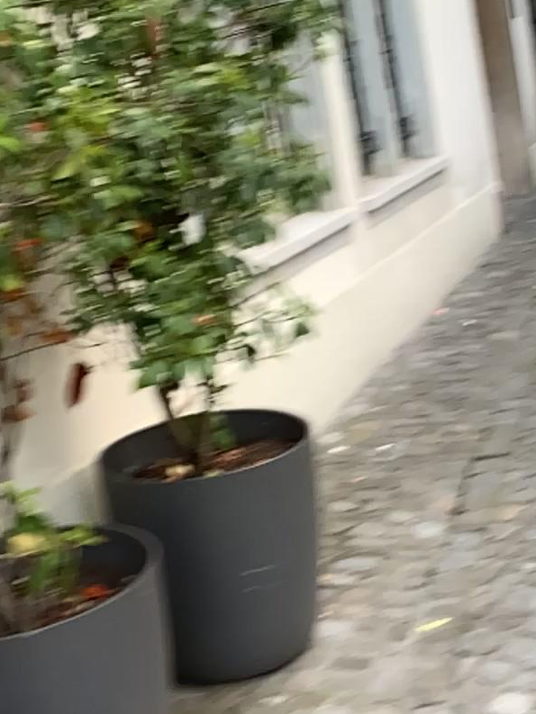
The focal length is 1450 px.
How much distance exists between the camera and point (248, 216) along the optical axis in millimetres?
3033

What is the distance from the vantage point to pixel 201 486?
3328 millimetres

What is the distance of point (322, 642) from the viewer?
3.63 metres

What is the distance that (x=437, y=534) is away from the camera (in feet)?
13.8

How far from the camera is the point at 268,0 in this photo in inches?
108

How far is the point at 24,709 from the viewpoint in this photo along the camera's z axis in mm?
2664

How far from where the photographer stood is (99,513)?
3254 mm

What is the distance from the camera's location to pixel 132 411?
3992 mm

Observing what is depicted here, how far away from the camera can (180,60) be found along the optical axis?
274 cm
